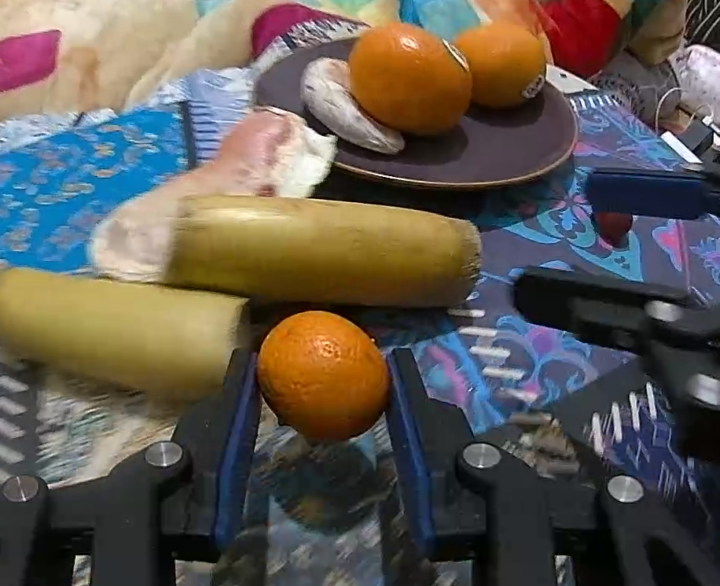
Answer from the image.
**Question:** How far off is pixel (696, 217) from whoever took this picture, in mm?
**Answer:** 150 mm

**Question:** How far back from pixel (659, 560) is pixel (526, 328) along the optical axis, in mm?
**Answer:** 127 mm

**Question:** distance camera pixel (66, 303)
Measure in mm.
**Answer:** 140 mm

**Question:** which one is more distant pixel (473, 181) or pixel (246, 405)
**Answer:** Pixel (473, 181)

**Question:** How far is pixel (473, 181) to pixel (526, 328), in mm?
**Answer:** 78 mm

**Question:** Roughly how far is pixel (659, 560) from pixel (517, 335) in the actual scene, in mm?
**Answer:** 128 mm

